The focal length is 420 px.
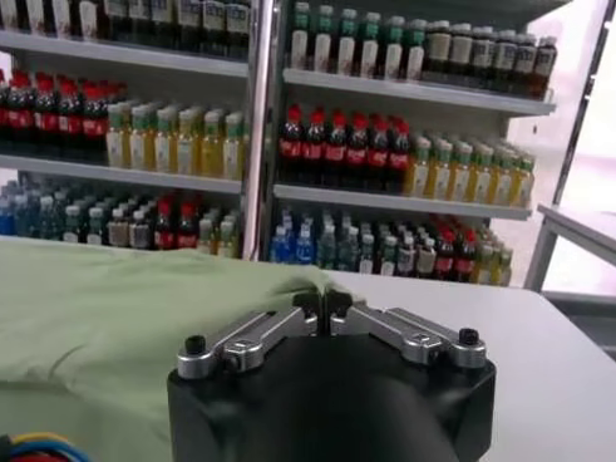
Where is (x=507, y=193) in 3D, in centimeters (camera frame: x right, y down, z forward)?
(68.4, -12.7, 138.5)

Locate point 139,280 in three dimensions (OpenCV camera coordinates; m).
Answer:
(-0.193, 0.057, 0.491)

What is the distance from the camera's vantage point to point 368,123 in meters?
1.426

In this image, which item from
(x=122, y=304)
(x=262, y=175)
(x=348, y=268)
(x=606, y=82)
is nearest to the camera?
(x=122, y=304)

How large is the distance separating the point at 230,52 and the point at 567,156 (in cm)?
110.9

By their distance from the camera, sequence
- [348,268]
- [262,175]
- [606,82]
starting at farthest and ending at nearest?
[606,82] → [348,268] → [262,175]

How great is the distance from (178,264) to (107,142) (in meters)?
1.012

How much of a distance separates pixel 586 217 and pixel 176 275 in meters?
1.111

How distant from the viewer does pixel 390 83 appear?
1282mm

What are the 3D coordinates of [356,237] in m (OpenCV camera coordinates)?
(0.174, 0.025, 1.459)

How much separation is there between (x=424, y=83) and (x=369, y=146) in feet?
0.874

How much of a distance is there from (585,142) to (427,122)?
890 millimetres

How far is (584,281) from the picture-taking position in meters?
2.123

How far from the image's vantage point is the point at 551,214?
3.810ft

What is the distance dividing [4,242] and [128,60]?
0.909m

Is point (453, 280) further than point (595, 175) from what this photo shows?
No

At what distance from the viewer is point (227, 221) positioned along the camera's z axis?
1.447 metres

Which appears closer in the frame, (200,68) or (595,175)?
(200,68)

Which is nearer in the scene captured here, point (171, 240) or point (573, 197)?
point (171, 240)

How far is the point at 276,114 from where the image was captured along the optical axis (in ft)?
4.191

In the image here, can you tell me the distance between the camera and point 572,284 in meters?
2.128

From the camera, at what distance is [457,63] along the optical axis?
1.305 meters

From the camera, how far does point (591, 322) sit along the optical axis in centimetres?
209.2
